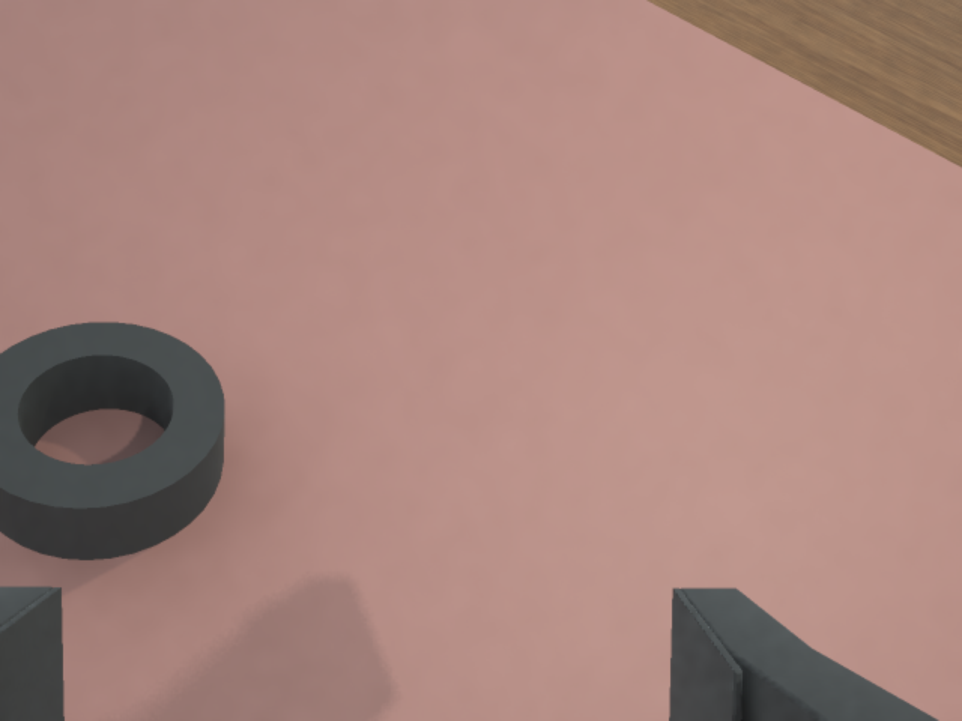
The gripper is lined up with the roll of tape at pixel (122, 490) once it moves 58 mm to the left and 7 mm up.
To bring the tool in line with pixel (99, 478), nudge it left.
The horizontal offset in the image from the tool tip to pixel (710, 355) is 90 mm to the right.
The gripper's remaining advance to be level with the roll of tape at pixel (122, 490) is 80 mm.
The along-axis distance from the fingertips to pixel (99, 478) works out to 81 mm.
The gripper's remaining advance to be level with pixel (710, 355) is 176 mm.
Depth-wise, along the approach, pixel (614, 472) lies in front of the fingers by 133 mm.
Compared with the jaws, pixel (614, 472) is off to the right.
